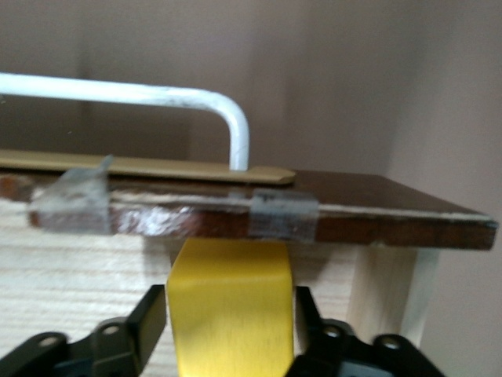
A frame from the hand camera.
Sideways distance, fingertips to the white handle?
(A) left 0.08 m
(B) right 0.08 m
(A)
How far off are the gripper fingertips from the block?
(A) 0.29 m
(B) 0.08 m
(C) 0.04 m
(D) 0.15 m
(C)
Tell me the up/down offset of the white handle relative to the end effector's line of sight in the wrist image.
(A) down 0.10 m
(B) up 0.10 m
(B)
